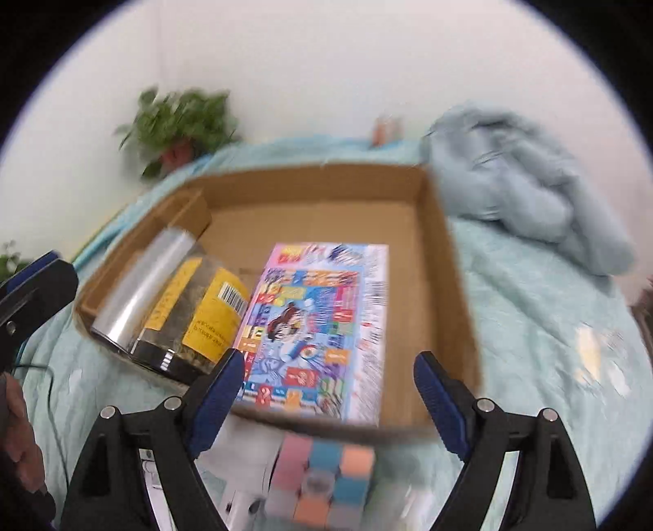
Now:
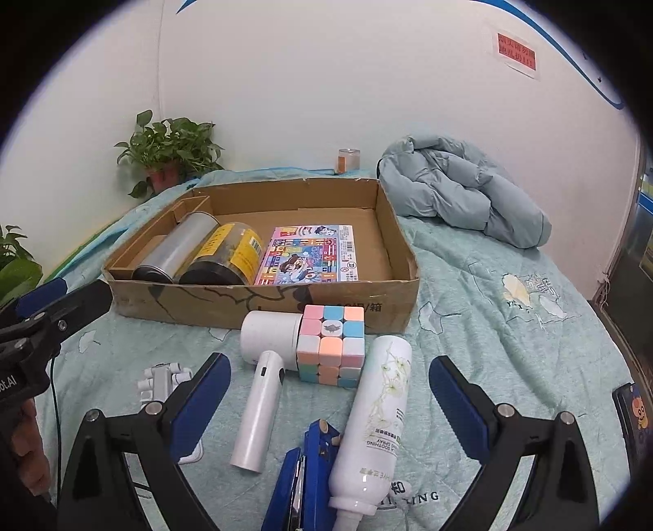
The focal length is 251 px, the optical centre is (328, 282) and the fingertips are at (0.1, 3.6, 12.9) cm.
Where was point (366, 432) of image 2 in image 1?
out of view
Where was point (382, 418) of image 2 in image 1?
out of view
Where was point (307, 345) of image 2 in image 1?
[279, 502]
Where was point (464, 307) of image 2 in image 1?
[528, 403]
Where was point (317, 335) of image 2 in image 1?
[294, 491]
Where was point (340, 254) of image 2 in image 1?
[361, 309]
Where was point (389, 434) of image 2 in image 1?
out of view
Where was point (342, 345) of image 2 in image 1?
[327, 514]
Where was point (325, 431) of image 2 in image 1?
out of view
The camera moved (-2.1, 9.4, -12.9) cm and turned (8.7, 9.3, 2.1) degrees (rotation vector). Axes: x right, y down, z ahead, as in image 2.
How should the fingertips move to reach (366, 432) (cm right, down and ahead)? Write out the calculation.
Same point in image 1: out of view, so can't triangulate
Depth by eye ≈ 15.5 cm
Right of the camera ≈ 2.7 cm
Down from the camera ≈ 10.7 cm
Offset = (right, down, depth) - fingertips = (2.7, 10.7, 15.5) - (0.1, 3.6, 12.9) = (2.6, 7.1, 2.6) cm
Between the fingers? no
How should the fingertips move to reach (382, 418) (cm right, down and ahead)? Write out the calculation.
Same point in image 1: out of view, so can't triangulate
Depth by eye ≈ 16.4 cm
Right of the camera ≈ 4.0 cm
Down from the camera ≈ 10.0 cm
Offset = (right, down, depth) - fingertips = (4.0, 10.0, 16.4) - (0.1, 3.6, 12.9) = (3.9, 6.4, 3.5) cm
Between the fingers? no
